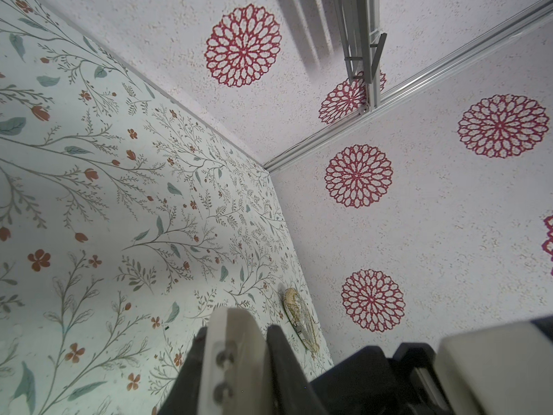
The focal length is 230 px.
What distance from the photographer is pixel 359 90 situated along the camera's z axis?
0.760 metres

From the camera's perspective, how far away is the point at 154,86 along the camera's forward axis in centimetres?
42.3

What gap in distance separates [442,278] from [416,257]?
72 millimetres

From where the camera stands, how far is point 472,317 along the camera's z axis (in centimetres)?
68.6

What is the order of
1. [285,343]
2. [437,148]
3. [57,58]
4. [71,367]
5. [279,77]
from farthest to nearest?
[437,148] > [279,77] > [57,58] > [71,367] > [285,343]

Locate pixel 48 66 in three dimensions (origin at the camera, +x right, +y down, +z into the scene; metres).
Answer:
(-0.273, -0.160, 0.238)

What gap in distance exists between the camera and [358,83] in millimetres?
733

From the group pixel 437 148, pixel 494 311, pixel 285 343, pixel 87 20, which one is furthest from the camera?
pixel 437 148

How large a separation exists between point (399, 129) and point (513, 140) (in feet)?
0.844

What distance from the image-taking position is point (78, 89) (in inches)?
10.45

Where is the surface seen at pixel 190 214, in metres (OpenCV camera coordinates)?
(-0.148, 0.012, 0.378)

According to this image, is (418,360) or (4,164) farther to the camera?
(4,164)

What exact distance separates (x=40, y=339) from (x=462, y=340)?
0.836 ft

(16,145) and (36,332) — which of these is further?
(16,145)

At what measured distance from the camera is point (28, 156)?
188 mm

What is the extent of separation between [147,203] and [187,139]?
0.204m

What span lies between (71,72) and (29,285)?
10.14 inches

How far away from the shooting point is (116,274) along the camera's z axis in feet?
0.744

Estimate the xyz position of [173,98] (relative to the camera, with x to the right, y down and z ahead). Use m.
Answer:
(-0.243, -0.239, 0.509)

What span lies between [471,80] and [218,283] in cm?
88.9

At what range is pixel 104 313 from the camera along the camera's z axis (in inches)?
8.03

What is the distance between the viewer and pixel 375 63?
1.796 ft
